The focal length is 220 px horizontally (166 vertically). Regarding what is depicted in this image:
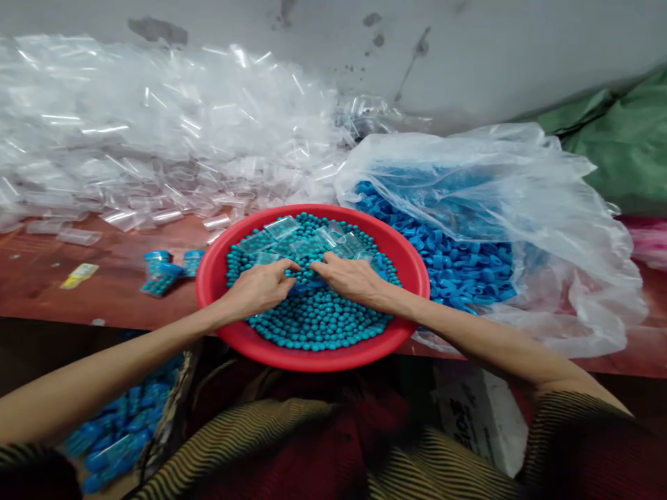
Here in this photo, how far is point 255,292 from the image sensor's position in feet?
0.774

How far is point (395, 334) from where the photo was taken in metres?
0.286

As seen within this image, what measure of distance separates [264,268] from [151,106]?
51.5cm

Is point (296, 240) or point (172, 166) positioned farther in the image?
point (172, 166)

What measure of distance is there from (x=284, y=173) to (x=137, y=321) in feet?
1.486

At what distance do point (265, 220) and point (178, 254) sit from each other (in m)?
0.207

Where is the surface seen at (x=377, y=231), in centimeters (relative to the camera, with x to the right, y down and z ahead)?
(8.1, -4.5, 40.4)

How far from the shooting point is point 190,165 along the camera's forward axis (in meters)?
0.495

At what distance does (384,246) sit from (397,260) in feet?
0.134

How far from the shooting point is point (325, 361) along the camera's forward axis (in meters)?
0.248

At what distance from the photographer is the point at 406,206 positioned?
0.444 m

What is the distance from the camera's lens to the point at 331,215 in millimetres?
403

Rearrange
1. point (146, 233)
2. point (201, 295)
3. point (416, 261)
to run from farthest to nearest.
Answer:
point (146, 233), point (416, 261), point (201, 295)

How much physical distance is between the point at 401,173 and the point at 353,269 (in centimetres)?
24.5

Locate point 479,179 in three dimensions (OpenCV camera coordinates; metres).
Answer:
(0.312, -0.199, 0.476)

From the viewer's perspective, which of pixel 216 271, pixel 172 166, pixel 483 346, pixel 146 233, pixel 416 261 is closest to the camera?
pixel 483 346

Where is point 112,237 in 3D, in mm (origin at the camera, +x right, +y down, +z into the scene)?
(-434, -33, 420)

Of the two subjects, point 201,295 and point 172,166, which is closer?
point 201,295

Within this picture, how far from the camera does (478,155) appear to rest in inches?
16.64

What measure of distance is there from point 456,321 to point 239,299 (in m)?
0.238

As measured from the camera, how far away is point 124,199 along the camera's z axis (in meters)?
0.422

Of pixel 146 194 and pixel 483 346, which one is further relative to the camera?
pixel 146 194

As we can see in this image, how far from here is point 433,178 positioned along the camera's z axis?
0.420m
